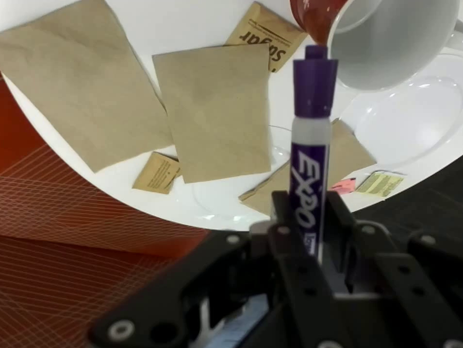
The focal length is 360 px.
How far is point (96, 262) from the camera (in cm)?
108.5
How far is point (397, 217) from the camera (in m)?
2.21
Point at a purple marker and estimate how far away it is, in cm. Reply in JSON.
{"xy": [312, 97], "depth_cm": 13.5}
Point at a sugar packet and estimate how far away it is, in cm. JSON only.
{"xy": [265, 33], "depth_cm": 32.2}
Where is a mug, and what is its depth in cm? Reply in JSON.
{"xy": [394, 46], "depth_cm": 30.0}
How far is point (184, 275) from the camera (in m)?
0.10
